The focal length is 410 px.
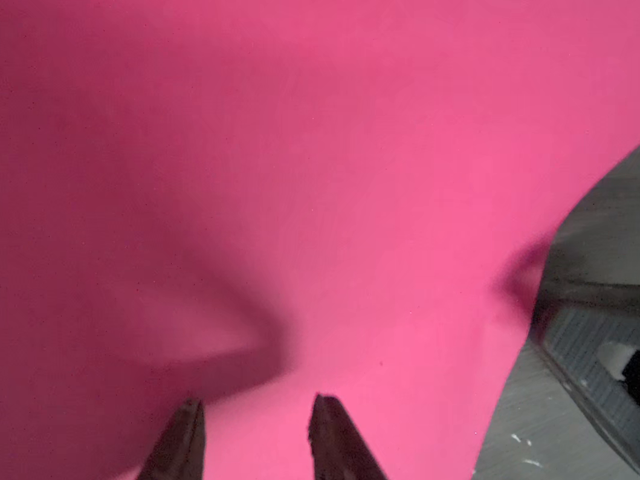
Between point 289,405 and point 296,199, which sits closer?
point 296,199

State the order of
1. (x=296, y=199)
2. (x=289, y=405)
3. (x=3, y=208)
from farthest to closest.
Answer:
(x=289, y=405)
(x=296, y=199)
(x=3, y=208)

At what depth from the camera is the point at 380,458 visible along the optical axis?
0.450 ft

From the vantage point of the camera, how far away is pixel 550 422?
21.2 centimetres

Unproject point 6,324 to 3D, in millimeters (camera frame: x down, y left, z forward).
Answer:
(14, 56, 66)

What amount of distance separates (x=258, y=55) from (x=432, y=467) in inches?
5.66

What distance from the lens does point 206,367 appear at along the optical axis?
0.092 metres

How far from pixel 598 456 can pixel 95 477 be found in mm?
265

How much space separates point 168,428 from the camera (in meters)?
0.082

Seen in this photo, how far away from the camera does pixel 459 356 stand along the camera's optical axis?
0.452 ft

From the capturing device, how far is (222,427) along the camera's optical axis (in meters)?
0.100

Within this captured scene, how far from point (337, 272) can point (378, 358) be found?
0.031m

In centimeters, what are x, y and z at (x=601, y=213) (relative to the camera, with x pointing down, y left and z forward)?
(-1.1, -10.2, 17.1)

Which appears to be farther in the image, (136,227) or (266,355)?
(266,355)

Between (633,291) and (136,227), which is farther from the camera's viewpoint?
(633,291)

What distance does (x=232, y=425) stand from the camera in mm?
102

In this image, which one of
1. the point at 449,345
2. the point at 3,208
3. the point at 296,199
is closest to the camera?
the point at 3,208

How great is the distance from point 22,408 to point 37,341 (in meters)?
0.013

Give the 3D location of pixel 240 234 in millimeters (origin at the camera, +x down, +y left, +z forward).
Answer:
(-1, 17, 85)

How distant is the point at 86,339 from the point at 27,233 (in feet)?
0.075

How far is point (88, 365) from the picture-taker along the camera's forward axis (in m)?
0.076

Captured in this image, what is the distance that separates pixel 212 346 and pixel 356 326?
39 mm

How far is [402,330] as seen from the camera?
0.392 feet
